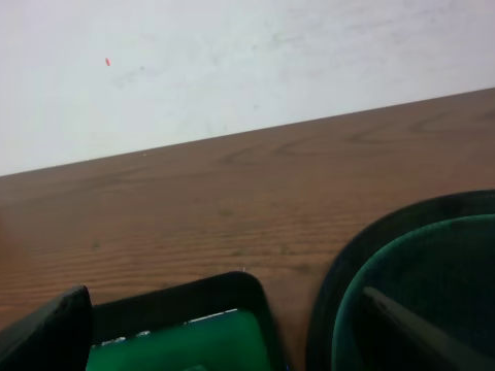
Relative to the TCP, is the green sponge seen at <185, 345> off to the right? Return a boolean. False
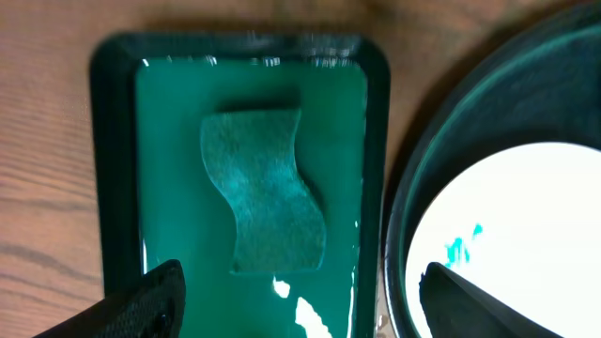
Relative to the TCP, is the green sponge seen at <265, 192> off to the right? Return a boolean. False
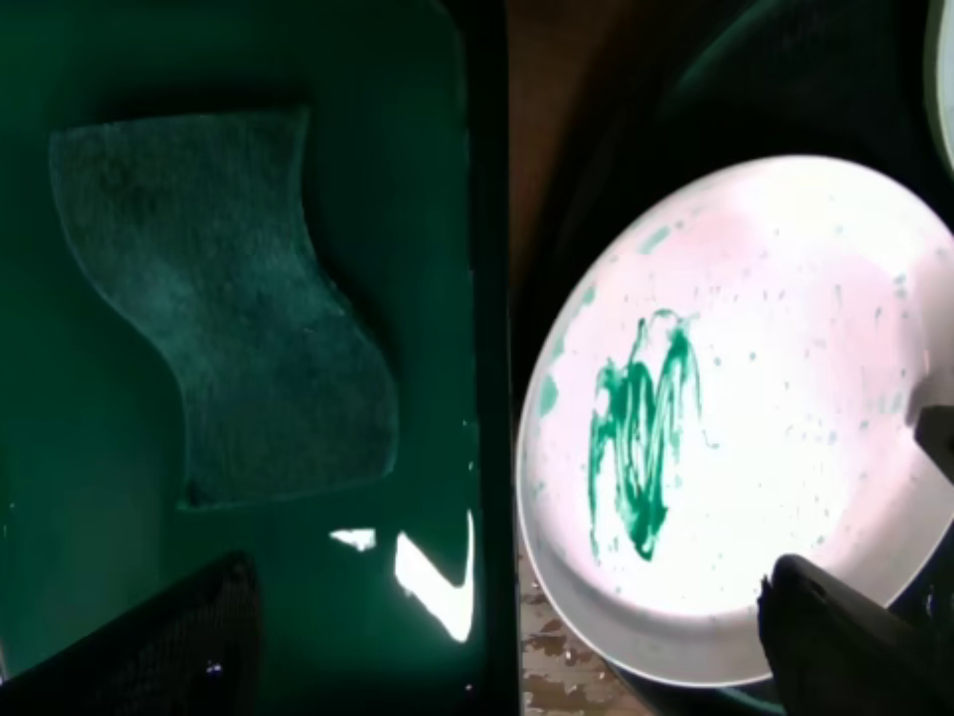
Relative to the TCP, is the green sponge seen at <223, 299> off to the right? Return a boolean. False
